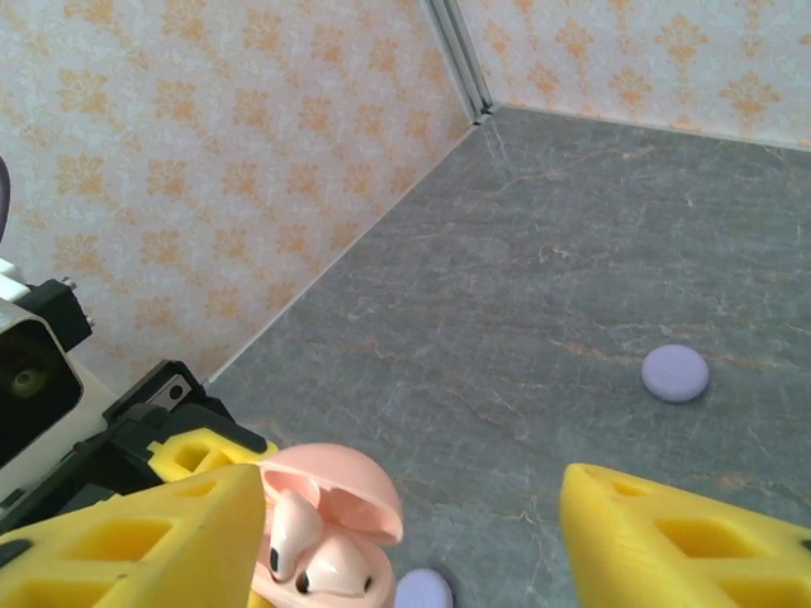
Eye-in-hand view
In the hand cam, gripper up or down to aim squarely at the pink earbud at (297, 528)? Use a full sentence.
In the camera picture, the vertical way to aim at the pink earbud at (297, 528) is down.
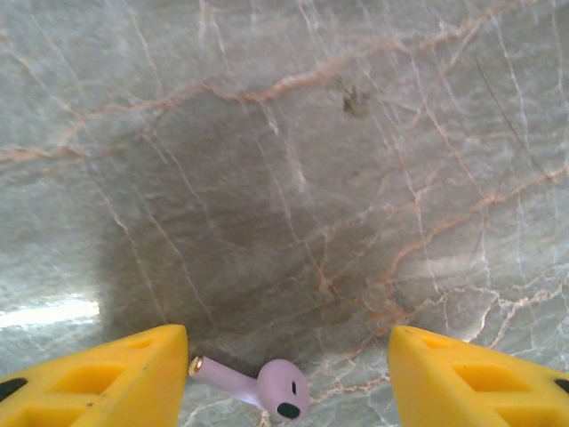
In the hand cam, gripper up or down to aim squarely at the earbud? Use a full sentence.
In the camera picture, the vertical way to aim at the earbud is down.
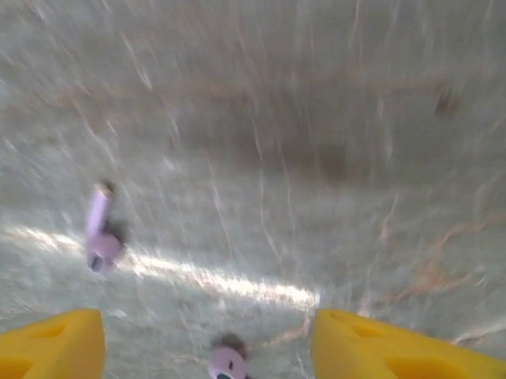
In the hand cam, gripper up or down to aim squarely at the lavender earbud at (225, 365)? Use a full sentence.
In the camera picture, the vertical way to aim at the lavender earbud at (225, 365) is down.
